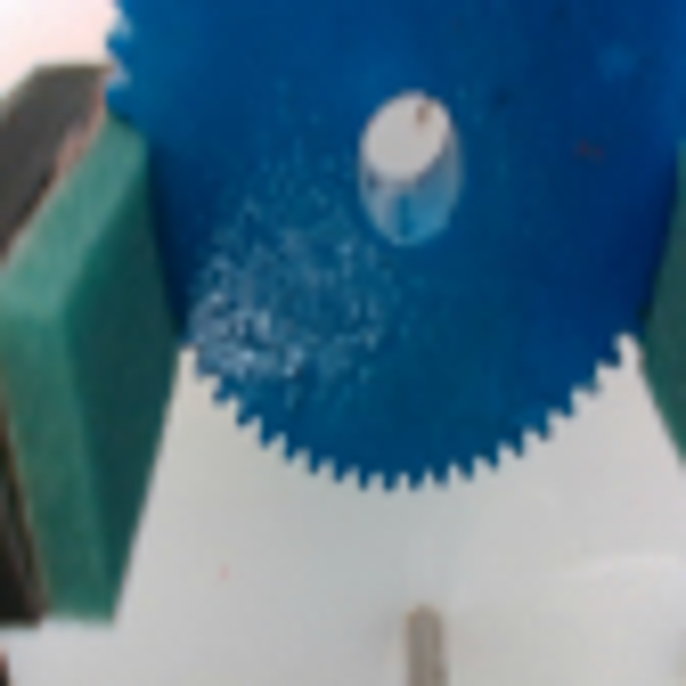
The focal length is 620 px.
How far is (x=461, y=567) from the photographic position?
0.947 ft

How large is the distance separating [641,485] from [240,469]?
19.4cm

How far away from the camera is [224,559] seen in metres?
0.281

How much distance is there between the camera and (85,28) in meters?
0.241

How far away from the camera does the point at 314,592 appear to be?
289 millimetres

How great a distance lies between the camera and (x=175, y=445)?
264mm

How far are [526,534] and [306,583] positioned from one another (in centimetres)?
10.9

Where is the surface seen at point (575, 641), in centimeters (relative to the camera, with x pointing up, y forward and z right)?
(-16.3, 30.9, 12.6)

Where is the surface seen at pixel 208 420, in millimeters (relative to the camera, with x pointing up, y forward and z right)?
(-33, 261, -59)

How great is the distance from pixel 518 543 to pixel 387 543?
0.064 m

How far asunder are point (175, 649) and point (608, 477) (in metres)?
0.235

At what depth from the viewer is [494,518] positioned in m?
0.281

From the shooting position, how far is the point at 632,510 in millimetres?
288

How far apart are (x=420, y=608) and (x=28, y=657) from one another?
0.212 meters

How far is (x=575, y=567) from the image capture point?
11.57 inches

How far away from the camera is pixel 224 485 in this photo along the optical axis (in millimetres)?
271

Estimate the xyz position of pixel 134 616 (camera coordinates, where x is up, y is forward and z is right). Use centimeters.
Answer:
(-13.9, 29.0, -10.8)

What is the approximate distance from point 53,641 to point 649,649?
33.5 cm
